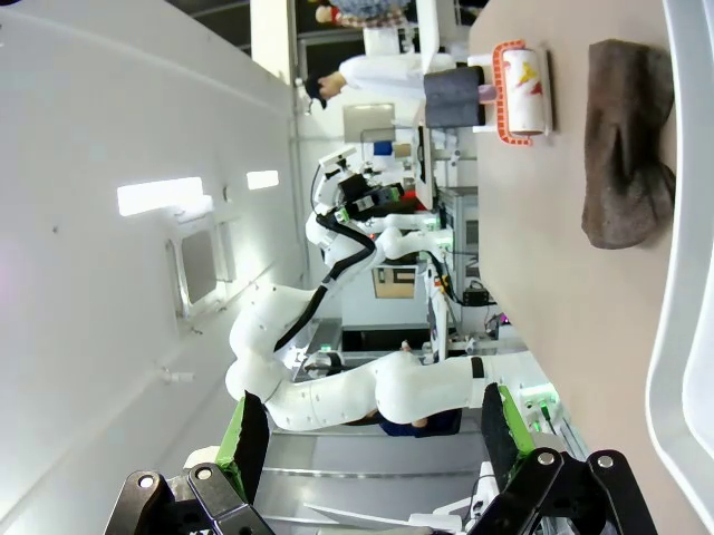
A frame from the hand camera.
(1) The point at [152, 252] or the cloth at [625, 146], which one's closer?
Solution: The cloth at [625, 146].
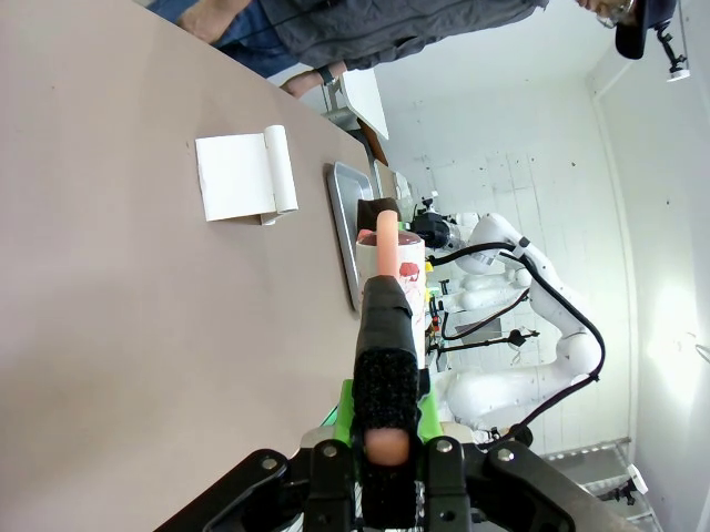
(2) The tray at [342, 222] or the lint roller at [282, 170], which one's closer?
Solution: The lint roller.
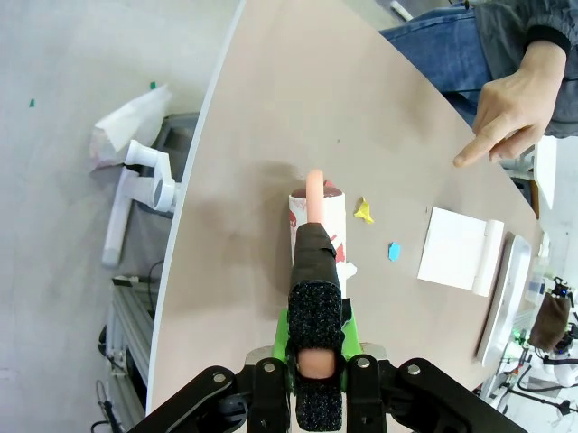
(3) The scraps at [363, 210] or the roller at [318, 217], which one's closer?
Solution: The roller.
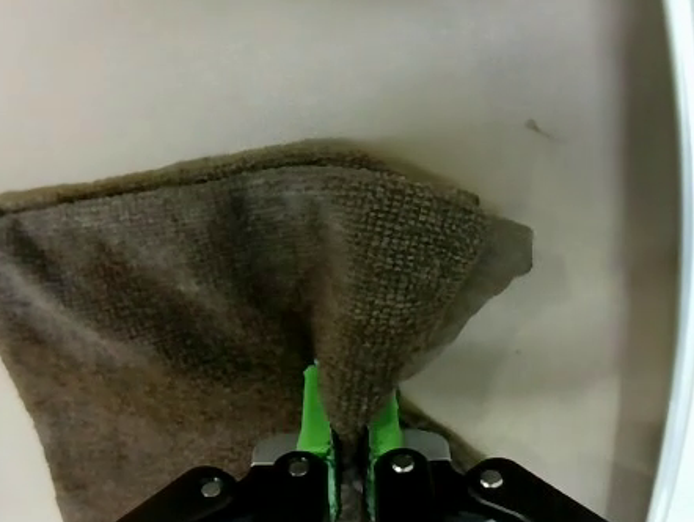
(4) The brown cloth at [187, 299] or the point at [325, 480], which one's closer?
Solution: The point at [325, 480].
